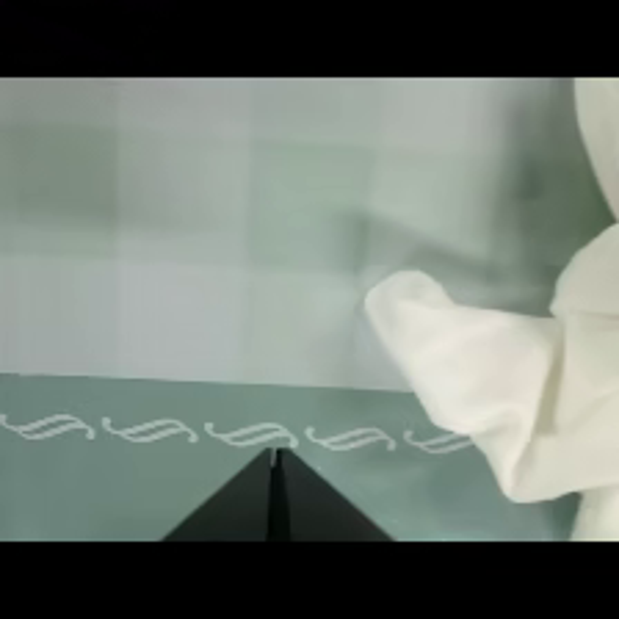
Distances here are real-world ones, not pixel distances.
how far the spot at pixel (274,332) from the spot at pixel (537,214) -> 102 mm or so.
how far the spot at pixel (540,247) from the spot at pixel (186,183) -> 128 mm or so.
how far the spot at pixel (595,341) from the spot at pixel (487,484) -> 70 mm or so.
